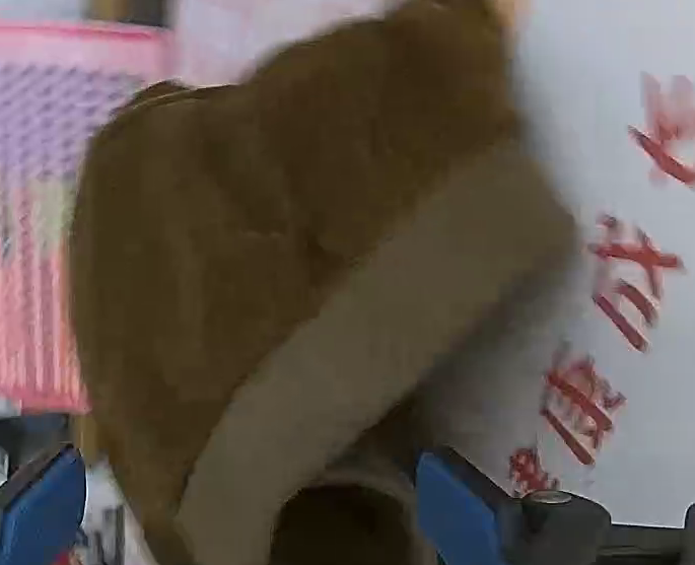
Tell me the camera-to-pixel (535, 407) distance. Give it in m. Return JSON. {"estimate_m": 0.190}
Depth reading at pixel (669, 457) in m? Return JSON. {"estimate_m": 0.151}
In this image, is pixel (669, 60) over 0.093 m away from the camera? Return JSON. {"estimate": true}
